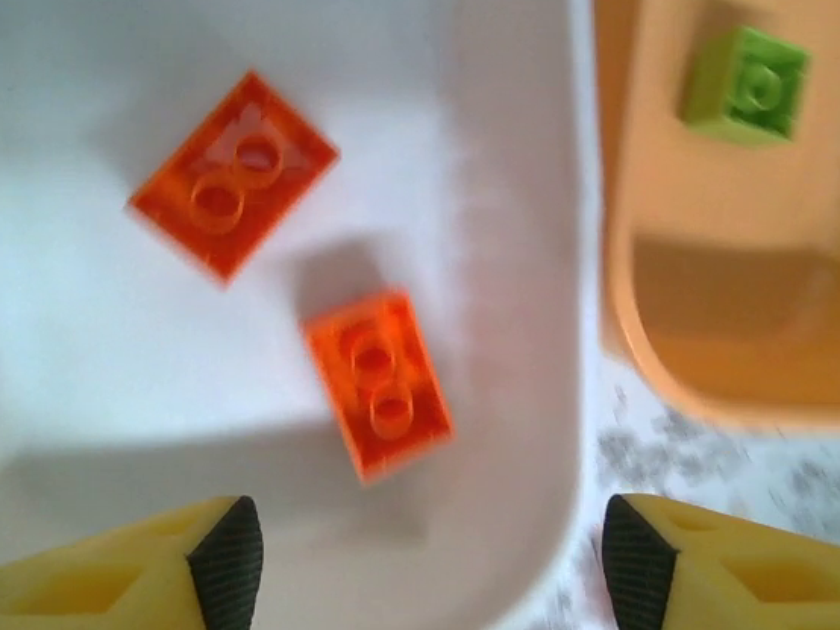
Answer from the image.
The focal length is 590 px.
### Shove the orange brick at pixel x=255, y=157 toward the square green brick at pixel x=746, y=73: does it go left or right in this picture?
right

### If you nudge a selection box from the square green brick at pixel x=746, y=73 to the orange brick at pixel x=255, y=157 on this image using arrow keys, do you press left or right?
left

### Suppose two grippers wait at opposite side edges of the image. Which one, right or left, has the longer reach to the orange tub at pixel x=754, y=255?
left

